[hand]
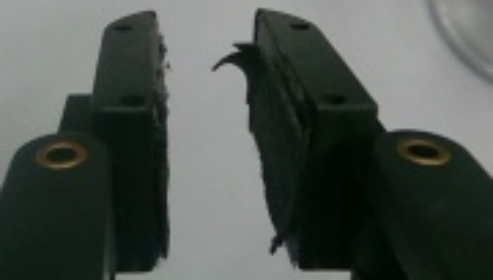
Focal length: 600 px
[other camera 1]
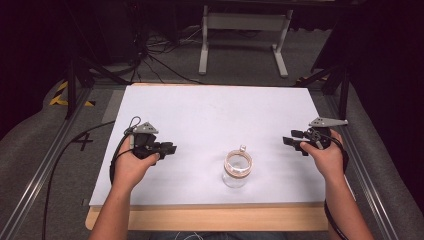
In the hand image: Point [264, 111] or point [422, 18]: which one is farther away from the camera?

point [422, 18]

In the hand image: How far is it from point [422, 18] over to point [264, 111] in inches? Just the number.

7.1

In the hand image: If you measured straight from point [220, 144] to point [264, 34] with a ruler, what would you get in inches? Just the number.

3.8

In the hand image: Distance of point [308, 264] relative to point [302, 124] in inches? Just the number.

0.8

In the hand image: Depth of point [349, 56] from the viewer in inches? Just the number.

9.4

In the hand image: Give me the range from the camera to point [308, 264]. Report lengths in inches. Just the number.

3.6

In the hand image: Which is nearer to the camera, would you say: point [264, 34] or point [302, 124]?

point [302, 124]

